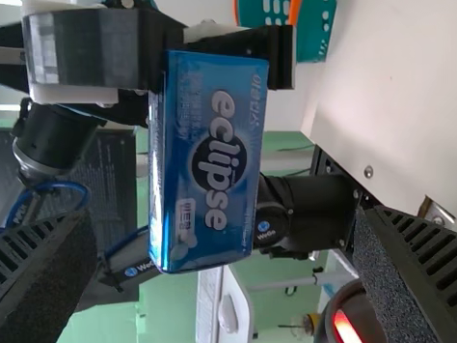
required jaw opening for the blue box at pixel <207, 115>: 3.9 cm
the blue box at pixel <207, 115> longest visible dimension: 7.5 cm
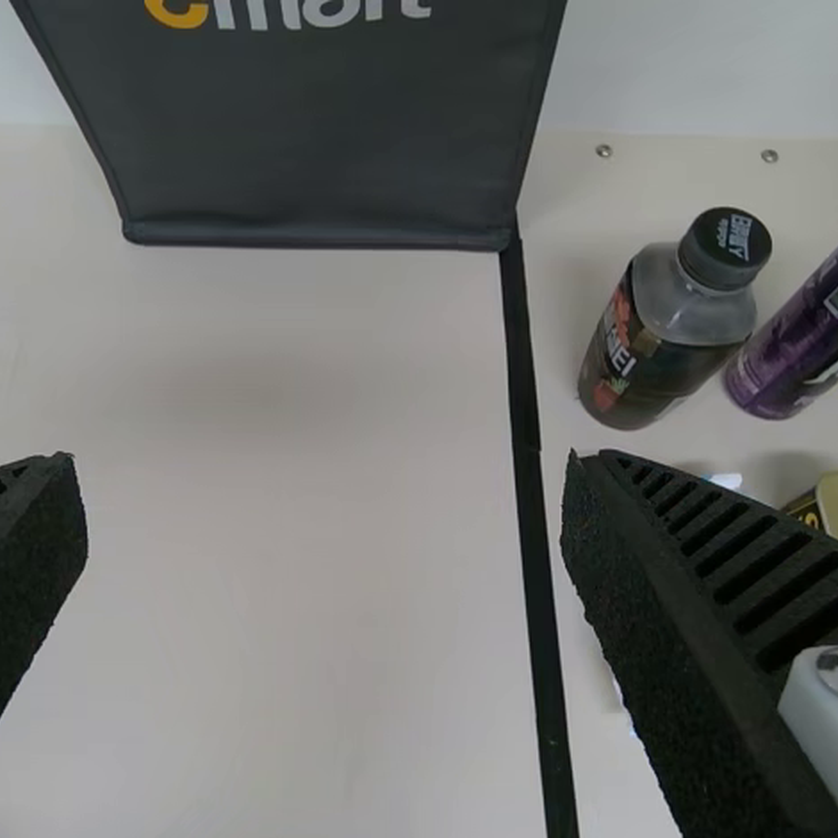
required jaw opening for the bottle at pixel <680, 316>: 7.7 cm
